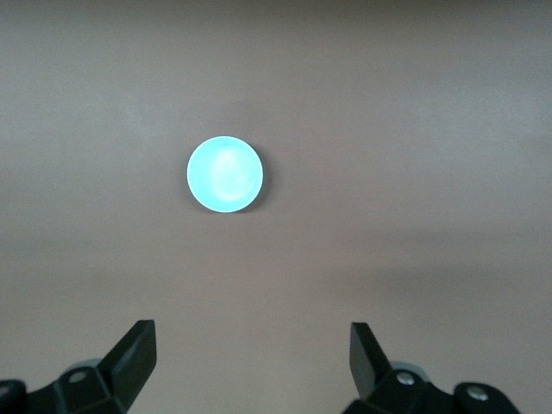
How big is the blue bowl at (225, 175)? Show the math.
Real span ~ 12.3 cm
Edges: (186, 174), (263, 174)
Span in pixels = 263 - 186 = 77 px
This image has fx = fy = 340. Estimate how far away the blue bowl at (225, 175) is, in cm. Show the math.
Depth = focal length * real span / span in pixels = 340 * 12.3 / 77 = 54.3 cm
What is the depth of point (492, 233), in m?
0.571
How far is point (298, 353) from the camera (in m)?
0.605
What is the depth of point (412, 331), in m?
0.594
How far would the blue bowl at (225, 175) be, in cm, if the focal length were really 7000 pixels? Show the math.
Depth = focal length * real span / span in pixels = 7000 * 12.3 / 77 = 1118.2 cm
